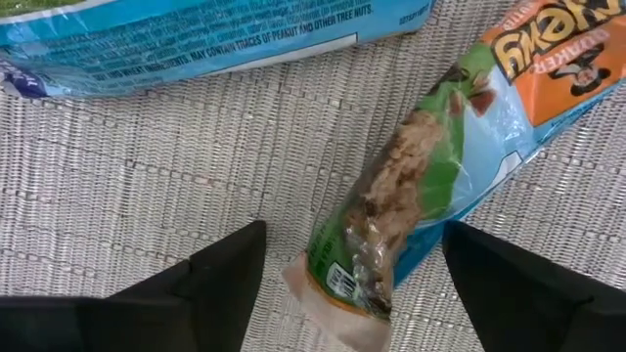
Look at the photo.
Horizontal centring requires the orange label to move toward the left.
Seen from the camera, the offset of the wrapper at column 542, row 67 from the orange label at column 558, row 40 is 0.3cm to the left, 0.7cm down and 0.1cm forward.
